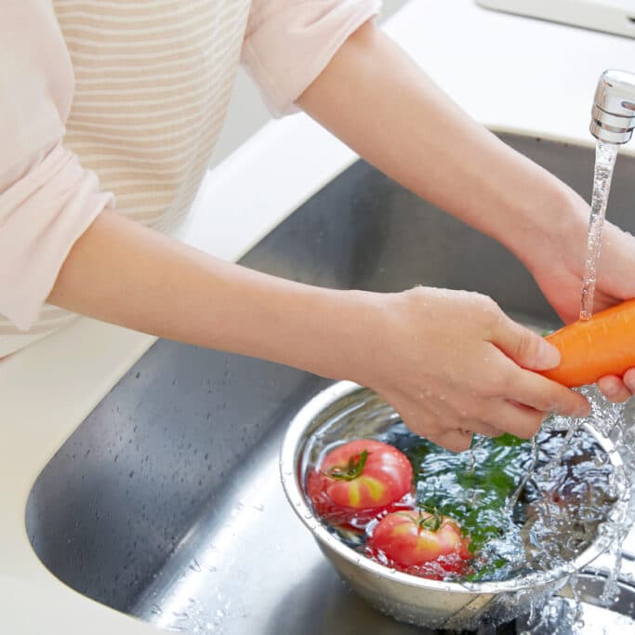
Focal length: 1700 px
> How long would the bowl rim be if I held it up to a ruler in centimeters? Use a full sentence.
Judging from the image, the bowl rim is about 23 cm long.
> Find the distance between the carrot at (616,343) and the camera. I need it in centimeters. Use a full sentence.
As far as I can tell, the carrot at (616,343) is 121 cm from the camera.
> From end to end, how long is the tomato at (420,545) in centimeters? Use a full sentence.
The overall length of the tomato at (420,545) works out to 7 cm.
